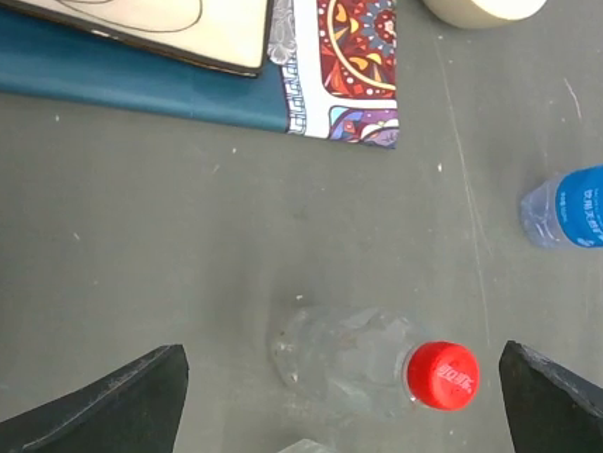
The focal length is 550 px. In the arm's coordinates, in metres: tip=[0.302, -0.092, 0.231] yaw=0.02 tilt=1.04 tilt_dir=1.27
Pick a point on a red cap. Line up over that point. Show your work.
Red cap: at (444, 370)
Spot straight below the gripper: (178, 346)
Gap right in the image ~ 0.081 m
Gap up in the image ~ -0.008 m
Image right, in the arm's axes = (cos(yaw), sin(yaw)) = (cos(0.02), sin(0.02)) = (1.000, 0.020)
Image up, in the arm's axes = (-sin(yaw), cos(yaw)) = (-0.020, 1.000)
Move = gap right * image right + gap up * image up = 0.081 * (1.000, 0.020) + (-0.008) * (-0.020, 1.000) = (0.081, -0.006) m
Target = tip + move = (0.302, -0.092) + (0.081, -0.006) = (0.383, -0.098) m
Length of the move = sqrt(0.081**2 + (-0.006)**2) = 0.081 m
Lined up before moving (within 0.02 m)? 0.081 >= 0.02, so no
